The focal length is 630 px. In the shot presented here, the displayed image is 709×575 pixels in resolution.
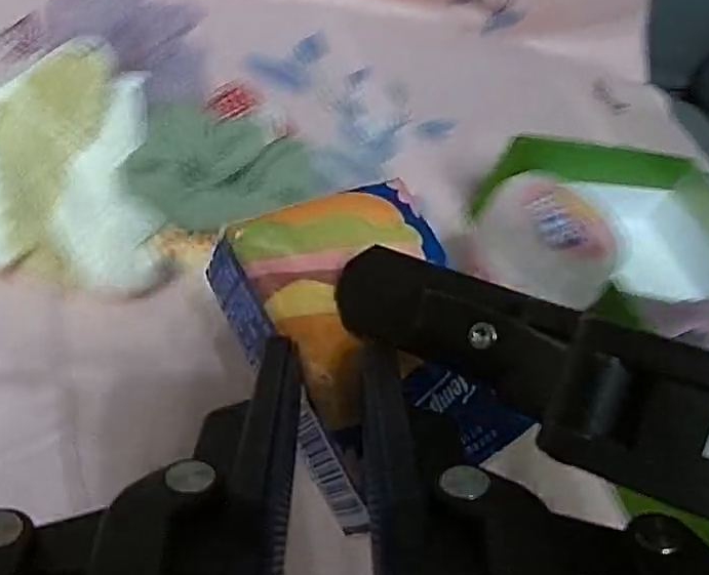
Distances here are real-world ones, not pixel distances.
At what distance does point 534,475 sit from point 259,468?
243 mm

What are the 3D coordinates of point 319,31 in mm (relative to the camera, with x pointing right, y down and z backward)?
(-30, -221, -511)

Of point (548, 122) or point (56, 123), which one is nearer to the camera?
point (56, 123)

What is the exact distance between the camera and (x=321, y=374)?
13.3 centimetres

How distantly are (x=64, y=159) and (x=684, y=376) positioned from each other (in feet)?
0.976

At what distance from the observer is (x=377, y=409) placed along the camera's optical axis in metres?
0.103

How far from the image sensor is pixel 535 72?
62.2cm

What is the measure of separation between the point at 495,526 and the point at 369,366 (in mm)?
49

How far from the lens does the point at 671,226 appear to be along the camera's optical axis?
470 mm

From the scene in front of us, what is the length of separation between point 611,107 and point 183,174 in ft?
1.737

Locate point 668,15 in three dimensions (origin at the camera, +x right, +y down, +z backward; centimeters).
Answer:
(46.2, -37.9, -76.9)

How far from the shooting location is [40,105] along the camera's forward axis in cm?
28.9

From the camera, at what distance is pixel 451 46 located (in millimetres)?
587

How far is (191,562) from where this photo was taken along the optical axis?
71 mm

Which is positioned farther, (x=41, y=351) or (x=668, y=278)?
(x=668, y=278)

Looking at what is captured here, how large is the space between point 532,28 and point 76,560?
2.402 ft

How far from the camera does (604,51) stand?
727 millimetres

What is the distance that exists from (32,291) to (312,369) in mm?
196

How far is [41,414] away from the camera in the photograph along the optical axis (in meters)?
0.235

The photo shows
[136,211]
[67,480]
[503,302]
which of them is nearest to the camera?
[503,302]

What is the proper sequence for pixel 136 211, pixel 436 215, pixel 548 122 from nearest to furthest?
pixel 136 211, pixel 436 215, pixel 548 122

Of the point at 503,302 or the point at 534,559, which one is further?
the point at 503,302

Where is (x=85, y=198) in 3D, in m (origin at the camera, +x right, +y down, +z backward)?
(-0.128, -0.040, -0.278)
